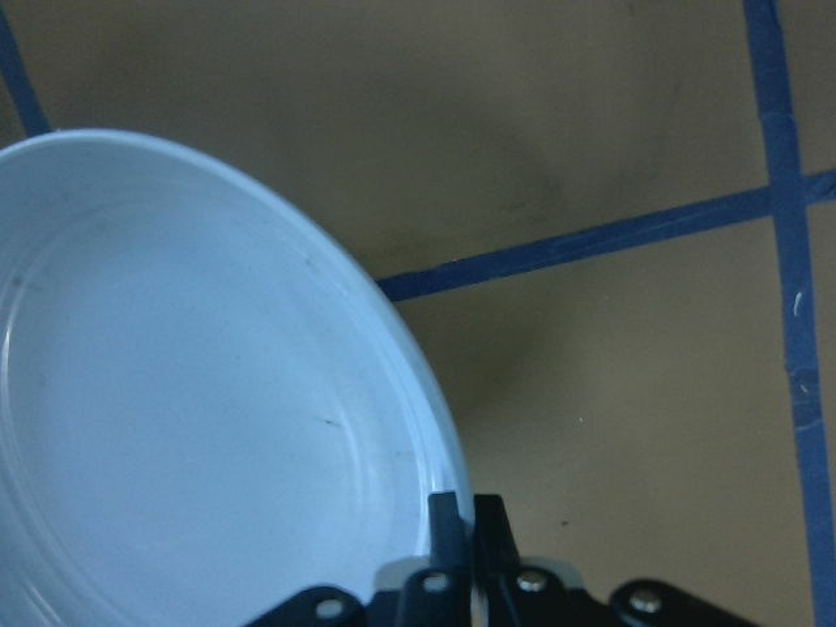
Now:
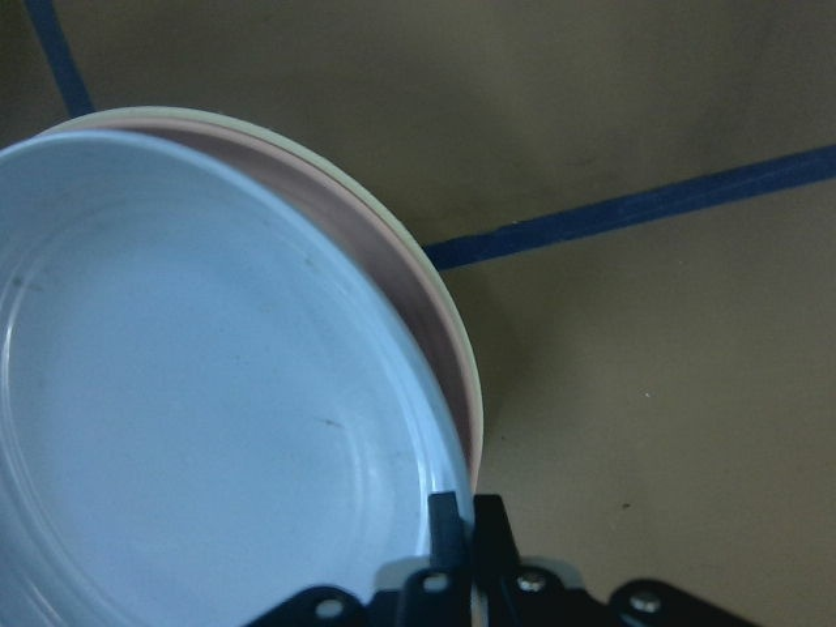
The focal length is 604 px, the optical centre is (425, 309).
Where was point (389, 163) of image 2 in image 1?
[339, 206]
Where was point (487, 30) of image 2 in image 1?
[425, 88]
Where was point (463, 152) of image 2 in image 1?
[405, 196]
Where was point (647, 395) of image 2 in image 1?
[580, 418]
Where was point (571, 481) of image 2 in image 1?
[513, 498]
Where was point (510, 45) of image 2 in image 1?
[446, 101]
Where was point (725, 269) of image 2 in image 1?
[646, 304]
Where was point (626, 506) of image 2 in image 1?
[564, 521]
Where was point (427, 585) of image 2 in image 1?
on the gripper
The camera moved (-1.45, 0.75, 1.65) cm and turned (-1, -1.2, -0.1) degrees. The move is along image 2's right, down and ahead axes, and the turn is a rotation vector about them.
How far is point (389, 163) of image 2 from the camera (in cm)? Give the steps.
In image 1: (339, 206)
Lens distortion: small
Corrected for the turn = (339, 206) rotated by (1, 1.2, 0.1) degrees = (352, 195)
Disparity in x = 352 - 389 = -37 px
Pixels from centre = 352 - 425 = -73 px
Depth = (focal length * move right - pixels from centre * move ahead) / disparity = (604 * (-1.45) - (-73) * 1.65) / (-37) = (-875.8 - (-120.45)) / (-37) = -755.35 / (-37) = 20.4 cm
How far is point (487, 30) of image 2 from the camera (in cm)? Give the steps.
In image 1: (425, 88)
Lens distortion: small
Corrected for the turn = (425, 88) rotated by (1, 1.2, 0.1) degrees = (438, 76)
Disparity in x = 438 - 487 = -49 px
Pixels from centre = 438 - 425 = 13 px
Depth = (focal length * move right - pixels from centre * move ahead) / disparity = (604 * (-1.45) - 13 * 1.65) / (-49) = (-875.8 - 21.45) / (-49) = -897.25 / (-49) = 18.3 cm
